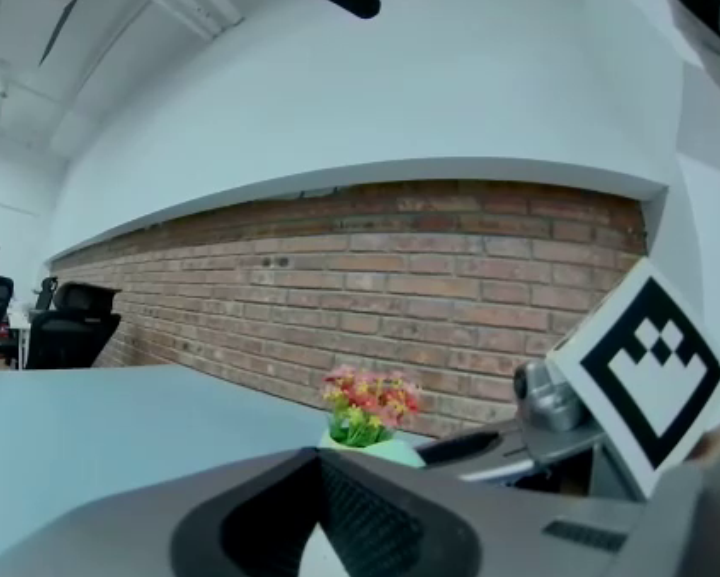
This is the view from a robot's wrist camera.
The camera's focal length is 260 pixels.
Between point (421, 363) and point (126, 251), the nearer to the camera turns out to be point (421, 363).
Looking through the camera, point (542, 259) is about 605 millimetres away.
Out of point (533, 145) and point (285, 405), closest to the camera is point (533, 145).
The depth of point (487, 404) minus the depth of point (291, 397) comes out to -149 millimetres.
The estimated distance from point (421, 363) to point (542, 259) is 409 millimetres.
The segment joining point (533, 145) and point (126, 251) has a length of 2003 millimetres.
